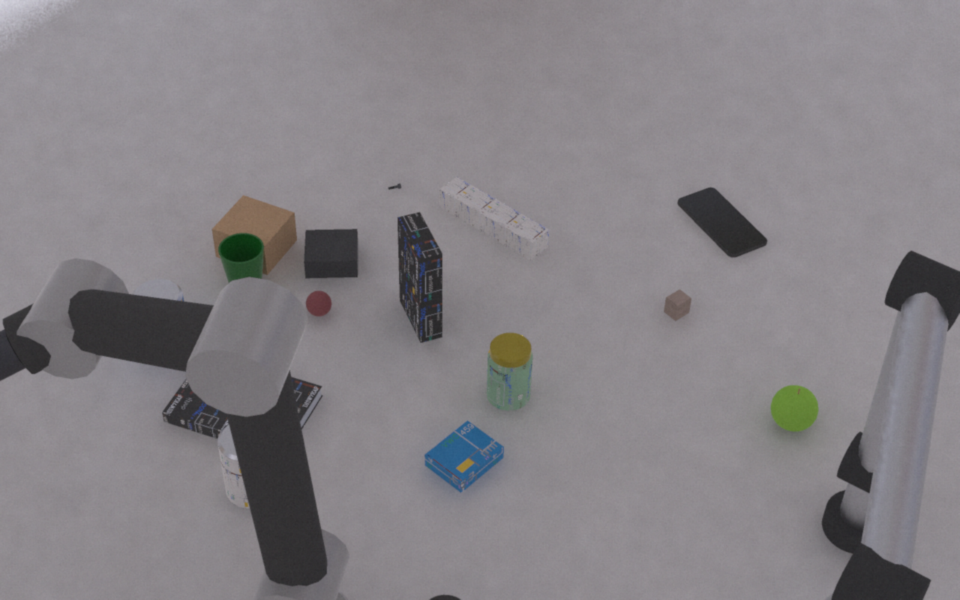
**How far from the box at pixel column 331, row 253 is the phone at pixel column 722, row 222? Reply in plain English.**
approx 0.65 metres

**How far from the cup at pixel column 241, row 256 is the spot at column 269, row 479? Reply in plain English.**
approx 0.77 metres

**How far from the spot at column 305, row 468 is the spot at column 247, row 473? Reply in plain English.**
approx 0.06 metres

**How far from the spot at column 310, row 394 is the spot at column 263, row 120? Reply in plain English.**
approx 0.68 metres

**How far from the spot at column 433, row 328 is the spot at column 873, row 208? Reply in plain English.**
approx 0.80 metres

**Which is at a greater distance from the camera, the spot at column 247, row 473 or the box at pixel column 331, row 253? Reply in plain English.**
That's the box at pixel column 331, row 253.

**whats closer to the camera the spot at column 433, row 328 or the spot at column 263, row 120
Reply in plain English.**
The spot at column 433, row 328 is the nearer one.

